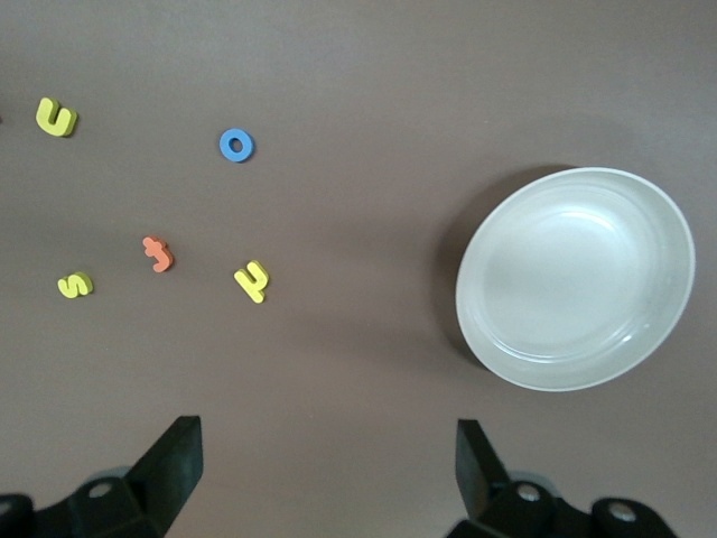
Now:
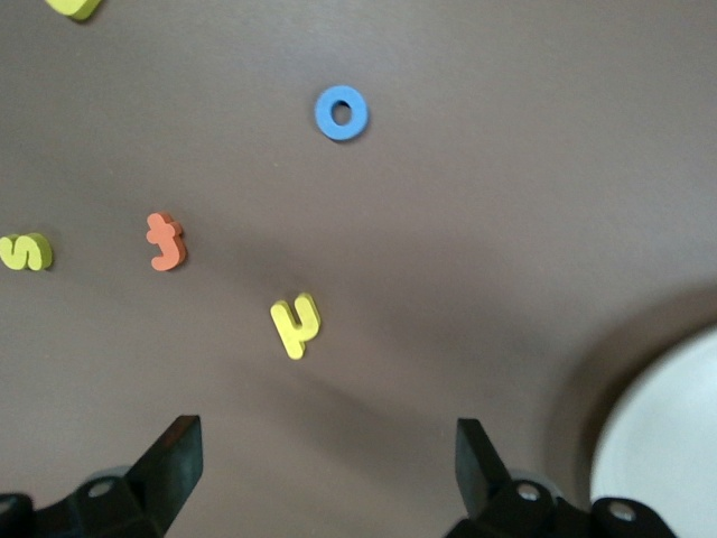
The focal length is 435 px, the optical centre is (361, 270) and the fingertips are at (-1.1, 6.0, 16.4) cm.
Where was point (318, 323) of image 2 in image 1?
[266, 275]
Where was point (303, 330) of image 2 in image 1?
[258, 282]
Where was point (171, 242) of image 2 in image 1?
[162, 252]
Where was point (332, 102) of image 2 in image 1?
[228, 140]
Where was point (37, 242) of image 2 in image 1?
[80, 277]
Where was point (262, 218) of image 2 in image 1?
[211, 221]
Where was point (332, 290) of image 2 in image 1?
[269, 253]
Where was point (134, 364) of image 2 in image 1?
[163, 338]
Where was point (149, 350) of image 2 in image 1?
[169, 326]
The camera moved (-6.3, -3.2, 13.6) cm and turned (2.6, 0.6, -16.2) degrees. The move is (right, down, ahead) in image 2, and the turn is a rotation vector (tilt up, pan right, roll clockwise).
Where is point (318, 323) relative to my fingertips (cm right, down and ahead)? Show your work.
In image 1: (266, 275)
Lens distortion: small
With the camera's turn undone = (266, 275) rotated by (-2.6, -0.6, 16.2) degrees = (261, 267)
Shift in x = 261 - 318 = -57 px
Pixels from centre = 261 - 361 = -100 px
Depth = (focal length × move right - pixels from centre × move ahead) / shift = (435 × (-6.3) - (-100) × 13.6) / (-57) = (-2740.5 - (-1360)) / (-57) = -1380.5 / (-57) = 24.2 cm
Right of the camera = (x - centre x) × depth / focal length = (318 - 361) × 24.2 / 435 = -2.4 cm
Down from the camera = (y - centre y) × depth / focal length = (323 - 270) × 24.2 / 435 = 2.9 cm
Offset = (right, down, depth) - fingertips = (-2.4, 2.9, 24.2) - (-1.1, 6.0, 16.4) = (-1.3, -3.1, 7.8) cm
Between the fingers? no
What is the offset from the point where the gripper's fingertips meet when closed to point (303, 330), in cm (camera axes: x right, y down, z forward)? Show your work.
In image 1: (258, 282)
Lens distortion: small
With the camera's turn undone = (258, 282) rotated by (-2.6, -0.6, 16.2) degrees = (251, 272)
Shift in y = 272 - 330 = -58 px
Pixels from centre = 272 - 270 = 2 px
Depth = (focal length × move down - pixels from centre × move ahead) / shift = (435 × (-3.2) - 2 × 13.6) / (-58) = (-1392 - 27.2) / (-58) = -1419.2 / (-58) = 24.5 cm
Right of the camera = (x - centre x) × depth / focal length = (303 - 361) × 24.5 / 435 = -3.3 cm
Down from the camera = (y - centre y) × depth / focal length = (330 - 270) × 24.5 / 435 = 3.4 cm
Offset = (right, down, depth) - fingertips = (-3.3, 3.4, 24.5) - (-1.1, 6.0, 16.4) = (-2.2, -2.6, 8.1) cm
Between the fingers? no
